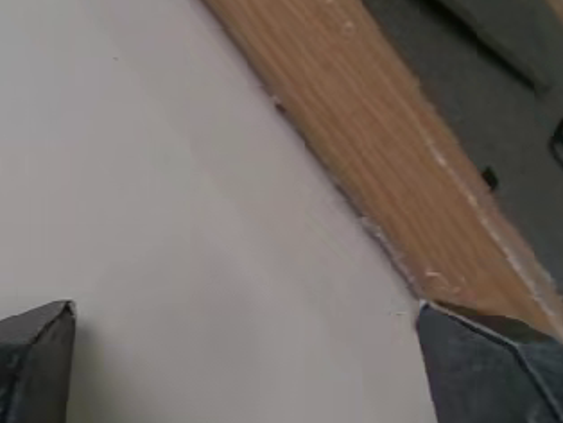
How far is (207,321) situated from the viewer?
115 millimetres

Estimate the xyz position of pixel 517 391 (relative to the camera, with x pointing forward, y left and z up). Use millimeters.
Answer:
(76, -25, -19)

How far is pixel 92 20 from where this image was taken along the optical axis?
0.420 ft

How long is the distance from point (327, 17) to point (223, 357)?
0.071 metres

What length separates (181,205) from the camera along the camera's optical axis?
0.404 feet

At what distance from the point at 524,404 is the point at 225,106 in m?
0.087

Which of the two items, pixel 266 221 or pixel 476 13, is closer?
pixel 266 221

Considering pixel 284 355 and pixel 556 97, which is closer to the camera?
pixel 284 355

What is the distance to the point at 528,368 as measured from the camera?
0.076 metres

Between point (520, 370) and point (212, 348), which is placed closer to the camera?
point (520, 370)

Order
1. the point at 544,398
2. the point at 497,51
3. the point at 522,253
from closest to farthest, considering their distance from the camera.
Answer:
the point at 544,398 → the point at 522,253 → the point at 497,51

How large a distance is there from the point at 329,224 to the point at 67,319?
68 mm

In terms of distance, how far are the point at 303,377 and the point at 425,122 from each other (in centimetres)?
5.8

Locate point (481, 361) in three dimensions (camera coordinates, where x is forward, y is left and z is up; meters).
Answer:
(0.085, -0.023, -0.018)

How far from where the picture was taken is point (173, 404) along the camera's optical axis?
0.341ft

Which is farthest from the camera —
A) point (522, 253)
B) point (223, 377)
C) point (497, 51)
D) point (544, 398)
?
point (497, 51)

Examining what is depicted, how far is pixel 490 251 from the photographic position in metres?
0.149

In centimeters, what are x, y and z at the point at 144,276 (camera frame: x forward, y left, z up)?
(11.1, 2.2, -1.0)

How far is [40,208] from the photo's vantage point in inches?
4.12

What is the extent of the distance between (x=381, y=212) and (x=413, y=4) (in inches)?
2.28

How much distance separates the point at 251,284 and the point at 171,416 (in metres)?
0.031

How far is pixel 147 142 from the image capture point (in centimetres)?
12.4

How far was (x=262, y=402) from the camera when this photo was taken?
0.378ft
